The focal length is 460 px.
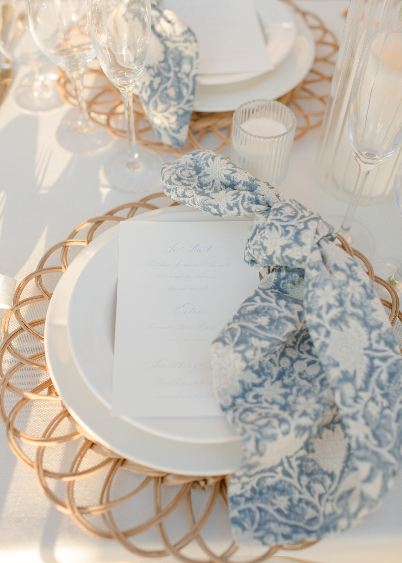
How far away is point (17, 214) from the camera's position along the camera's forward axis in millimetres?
706

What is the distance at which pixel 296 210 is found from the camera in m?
0.49

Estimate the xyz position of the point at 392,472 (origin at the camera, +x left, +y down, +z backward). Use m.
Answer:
(-0.15, 0.15, -0.37)

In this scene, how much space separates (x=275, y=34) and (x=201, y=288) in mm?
576

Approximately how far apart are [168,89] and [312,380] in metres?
0.51

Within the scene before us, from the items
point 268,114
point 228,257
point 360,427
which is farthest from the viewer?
point 268,114

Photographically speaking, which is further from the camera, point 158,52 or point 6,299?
point 158,52

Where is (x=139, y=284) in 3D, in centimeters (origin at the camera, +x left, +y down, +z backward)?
(7, 0, -52)

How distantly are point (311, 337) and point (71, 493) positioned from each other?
0.88ft

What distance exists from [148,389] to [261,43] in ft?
2.17

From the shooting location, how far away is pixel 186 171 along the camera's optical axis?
584 mm

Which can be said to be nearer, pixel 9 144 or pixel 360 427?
pixel 360 427

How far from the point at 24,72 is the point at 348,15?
0.63 m

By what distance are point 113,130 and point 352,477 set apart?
650 millimetres

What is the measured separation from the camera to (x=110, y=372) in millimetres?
445

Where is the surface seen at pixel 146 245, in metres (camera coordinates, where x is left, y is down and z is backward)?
(0.07, -0.04, -0.55)

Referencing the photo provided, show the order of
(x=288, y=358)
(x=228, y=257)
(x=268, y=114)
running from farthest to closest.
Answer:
1. (x=268, y=114)
2. (x=228, y=257)
3. (x=288, y=358)

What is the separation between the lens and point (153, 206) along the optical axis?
632 mm

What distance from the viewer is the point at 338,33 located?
977 mm

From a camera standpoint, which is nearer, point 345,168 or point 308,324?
point 308,324

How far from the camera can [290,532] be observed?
37 cm

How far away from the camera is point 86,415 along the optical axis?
1.40 ft

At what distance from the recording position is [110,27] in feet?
1.90
